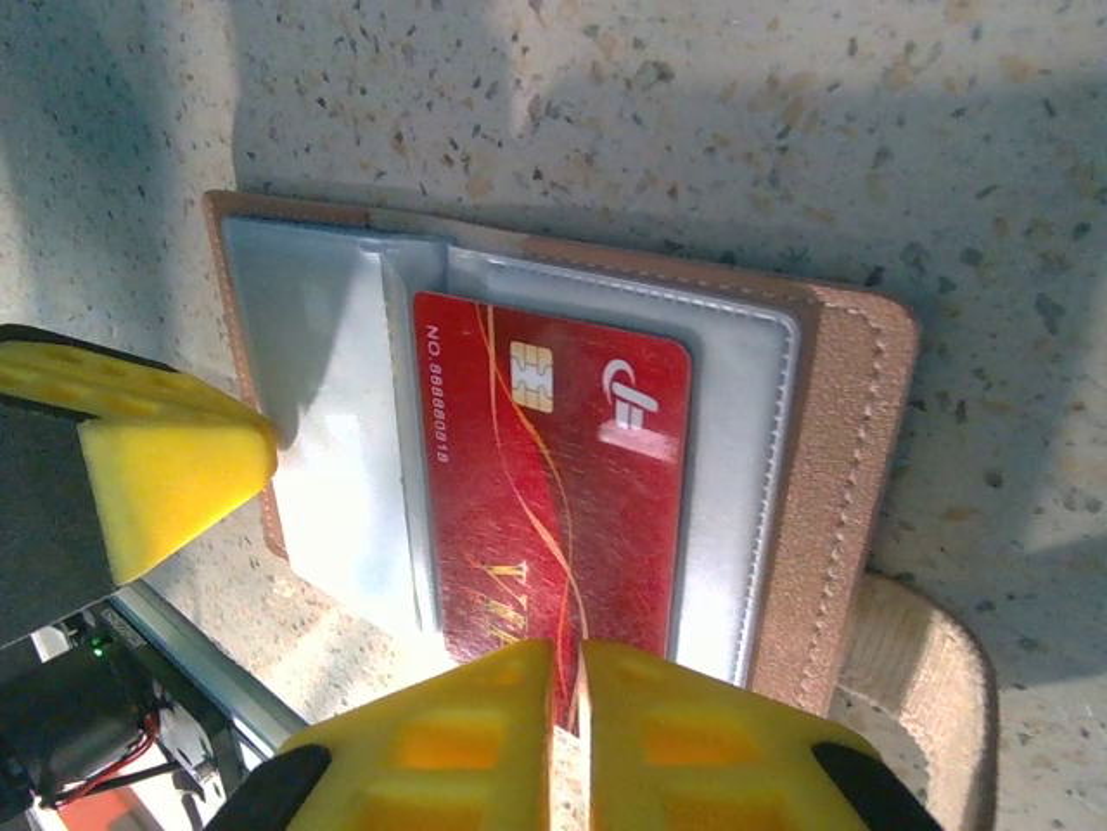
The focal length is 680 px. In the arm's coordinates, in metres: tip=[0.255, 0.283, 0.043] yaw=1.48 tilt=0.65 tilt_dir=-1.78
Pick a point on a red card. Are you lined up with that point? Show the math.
Red card: pixel (554, 502)
Going straight down, the gripper lands at: (649, 594)
Error right in the image ≈ -0.019 m
Error up in the image ≈ 0.011 m
Image right, in the arm's axes = (cos(yaw), sin(yaw)) = (cos(1.48), sin(1.48)) = (0.091, 0.996)
Image up, in the arm's axes = (-sin(yaw), cos(yaw)) = (-0.996, 0.091)
Move = error right × image right + error up × image up = -0.019 × (0.091, 0.996) + 0.011 × (-0.996, 0.091) = (-0.013, -0.018) m
Goal = tip + move = (0.255, 0.283) + (-0.013, -0.018) = (0.242, 0.265) m
Length of the move = √((-0.013)² + (-0.018)²) = 0.022 m
Lined up (within 0.02 m)? 0.022 ≥ 0.02, so no
